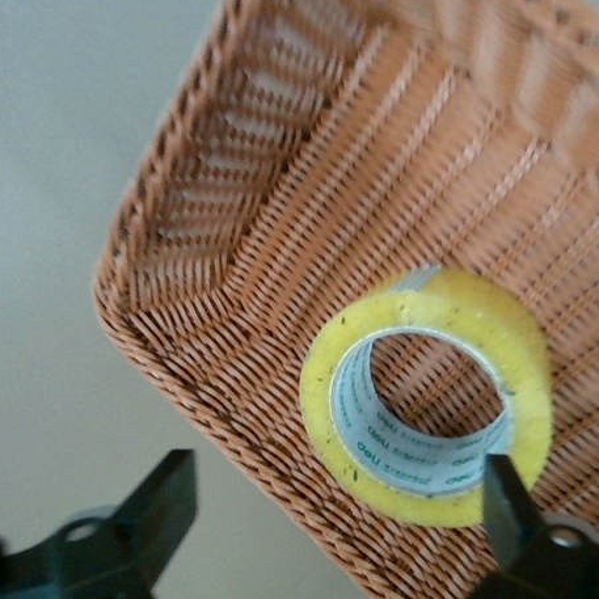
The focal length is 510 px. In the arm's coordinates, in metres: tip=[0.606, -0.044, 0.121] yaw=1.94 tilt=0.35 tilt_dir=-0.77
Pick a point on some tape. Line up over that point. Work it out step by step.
Tape: pixel (426, 396)
Spot straight below the gripper: (422, 357)
Gap right in the picture ≈ 0.002 m
Gap up in the picture ≈ -0.023 m
Picture right, in the arm's axes = (cos(yaw), sin(yaw)) = (cos(1.94), sin(1.94)) = (-0.361, 0.933)
Picture up, in the arm's axes = (-sin(yaw), cos(yaw)) = (-0.933, -0.361)
Move = gap right · picture right + gap up · picture up = 0.002 · (-0.361, 0.933) + (-0.023) · (-0.933, -0.361) = (0.021, 0.010) m
Target = tip + move = (0.606, -0.044) + (0.021, 0.010) = (0.627, -0.034) m
Distance to move = √(0.021² + 0.010²) = 0.023 m
Lined up before the move (within 0.02 m)? 0.023 ≥ 0.02, so no
